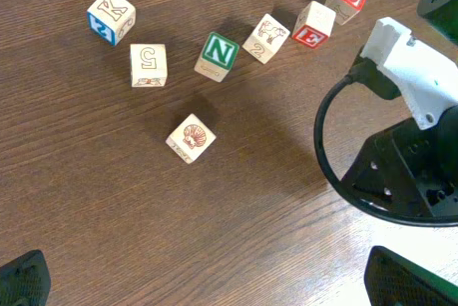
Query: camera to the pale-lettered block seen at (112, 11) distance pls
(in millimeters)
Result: 281 mm
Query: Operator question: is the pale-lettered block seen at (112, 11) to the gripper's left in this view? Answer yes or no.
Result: Yes
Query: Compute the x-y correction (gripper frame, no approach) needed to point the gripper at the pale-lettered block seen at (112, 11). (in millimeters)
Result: Left: 85 mm; up: 58 mm
